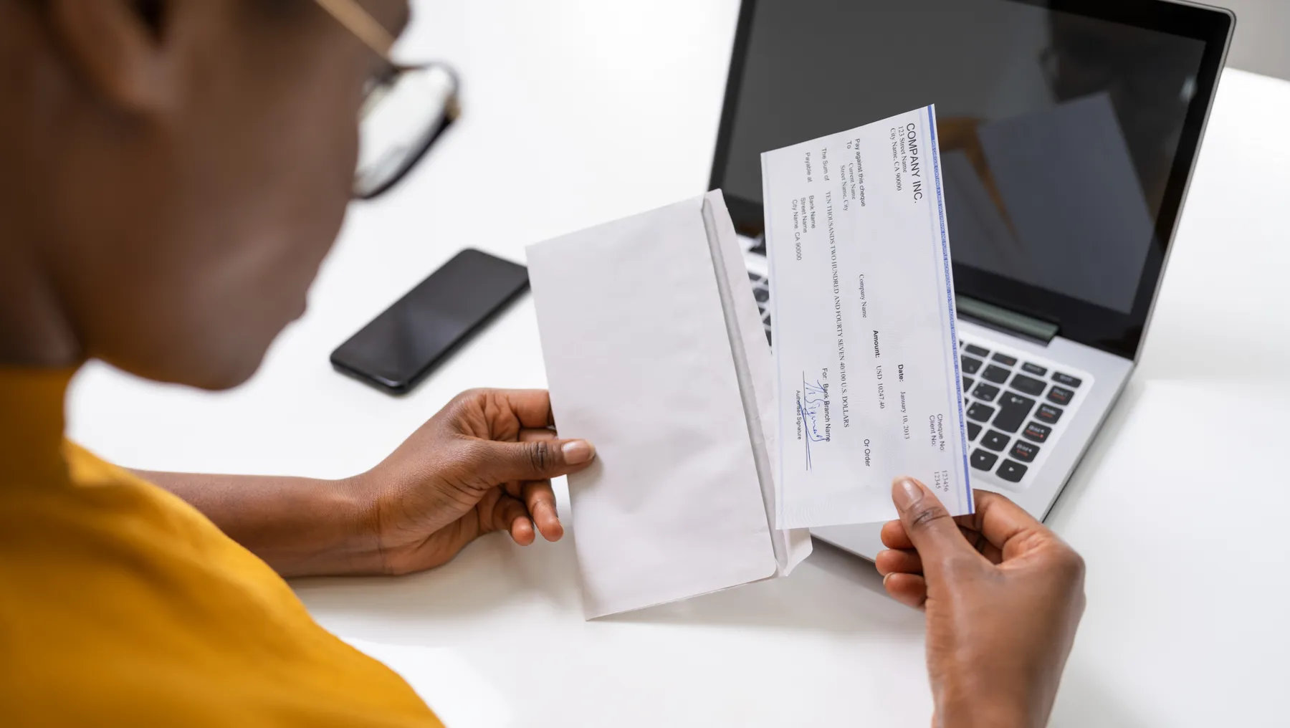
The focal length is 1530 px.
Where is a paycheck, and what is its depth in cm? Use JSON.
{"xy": [862, 323], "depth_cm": 73.1}
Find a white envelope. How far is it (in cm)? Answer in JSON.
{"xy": [663, 404], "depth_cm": 79.3}
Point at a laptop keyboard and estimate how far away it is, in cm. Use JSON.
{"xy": [999, 403], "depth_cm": 85.0}
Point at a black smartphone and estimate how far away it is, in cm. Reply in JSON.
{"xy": [430, 320], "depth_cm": 97.8}
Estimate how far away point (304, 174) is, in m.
0.561
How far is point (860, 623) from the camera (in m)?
0.765
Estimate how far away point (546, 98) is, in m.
1.242
